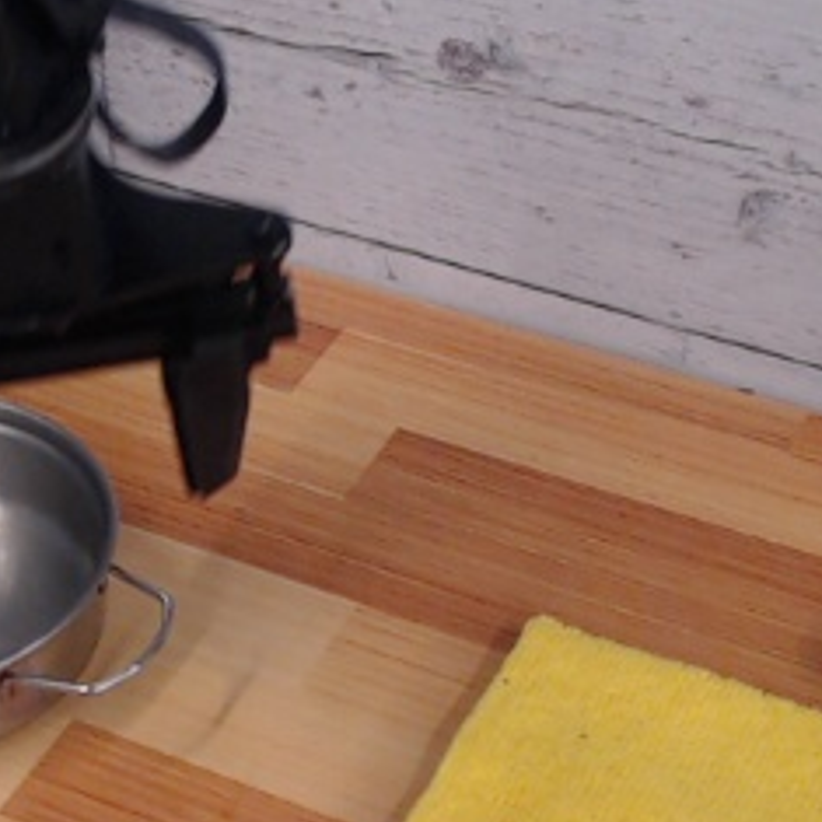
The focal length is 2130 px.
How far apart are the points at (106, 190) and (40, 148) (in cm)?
5.6
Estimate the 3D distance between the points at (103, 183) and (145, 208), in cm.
1.1
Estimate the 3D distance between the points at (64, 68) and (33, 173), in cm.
2.1
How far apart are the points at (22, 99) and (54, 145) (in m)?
0.011
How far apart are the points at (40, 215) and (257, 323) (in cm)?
5.9
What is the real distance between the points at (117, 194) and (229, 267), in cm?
3.0
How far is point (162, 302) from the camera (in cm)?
43.0
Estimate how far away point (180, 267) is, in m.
0.411
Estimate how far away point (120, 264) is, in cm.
41.2
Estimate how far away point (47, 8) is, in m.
0.345
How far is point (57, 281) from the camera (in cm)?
40.2
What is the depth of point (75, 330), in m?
0.427
